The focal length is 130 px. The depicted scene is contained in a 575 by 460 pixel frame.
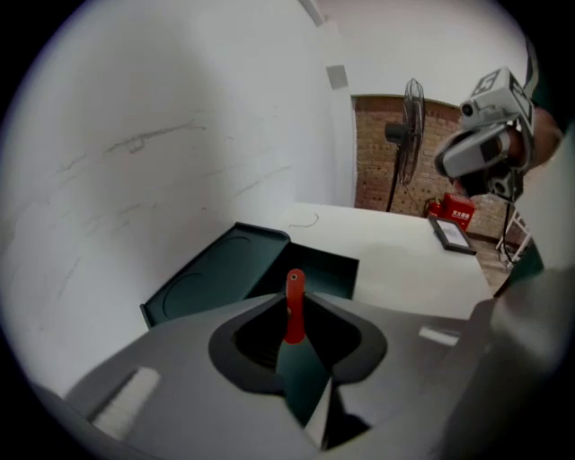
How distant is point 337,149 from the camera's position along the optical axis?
3.643 feet

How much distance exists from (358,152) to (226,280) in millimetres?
1559

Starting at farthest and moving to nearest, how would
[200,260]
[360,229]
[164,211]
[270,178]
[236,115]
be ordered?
[270,178], [360,229], [236,115], [200,260], [164,211]

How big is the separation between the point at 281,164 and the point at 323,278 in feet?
1.185

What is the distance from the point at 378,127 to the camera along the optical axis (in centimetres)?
98.3

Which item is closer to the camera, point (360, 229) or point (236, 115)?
point (236, 115)

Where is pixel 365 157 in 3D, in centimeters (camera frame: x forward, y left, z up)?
(119.7, -78.9, 74.3)

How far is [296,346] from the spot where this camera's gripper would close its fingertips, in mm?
101

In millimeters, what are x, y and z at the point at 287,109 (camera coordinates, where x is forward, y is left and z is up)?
(383, 3, 423)

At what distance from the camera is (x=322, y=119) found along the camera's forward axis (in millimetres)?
701

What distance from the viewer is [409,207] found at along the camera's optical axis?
1298 mm

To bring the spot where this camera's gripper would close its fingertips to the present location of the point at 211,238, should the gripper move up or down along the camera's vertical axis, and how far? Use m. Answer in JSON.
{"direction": "up", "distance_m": 0.036}

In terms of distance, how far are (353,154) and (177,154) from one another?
139.6 cm

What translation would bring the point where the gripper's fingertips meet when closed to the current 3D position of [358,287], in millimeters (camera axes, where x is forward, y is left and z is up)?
(104, -116, -50)

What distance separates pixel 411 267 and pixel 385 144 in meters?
1.427

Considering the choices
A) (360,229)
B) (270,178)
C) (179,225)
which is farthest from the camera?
(270,178)

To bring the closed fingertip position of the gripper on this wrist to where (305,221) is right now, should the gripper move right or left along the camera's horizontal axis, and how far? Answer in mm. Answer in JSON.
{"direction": "right", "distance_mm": 43}

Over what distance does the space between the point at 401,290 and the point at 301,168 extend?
535mm

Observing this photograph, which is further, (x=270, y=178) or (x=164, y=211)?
(x=270, y=178)

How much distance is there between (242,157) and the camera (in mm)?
274

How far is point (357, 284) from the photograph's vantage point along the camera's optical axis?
0.220 metres

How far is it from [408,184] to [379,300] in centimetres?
165.9

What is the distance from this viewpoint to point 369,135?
106.1 centimetres

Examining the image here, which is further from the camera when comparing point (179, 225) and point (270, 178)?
point (270, 178)

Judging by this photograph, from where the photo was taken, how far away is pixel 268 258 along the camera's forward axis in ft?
0.674

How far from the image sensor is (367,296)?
0.198 m

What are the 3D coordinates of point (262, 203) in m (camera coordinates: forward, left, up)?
(0.366, 0.071, 0.072)
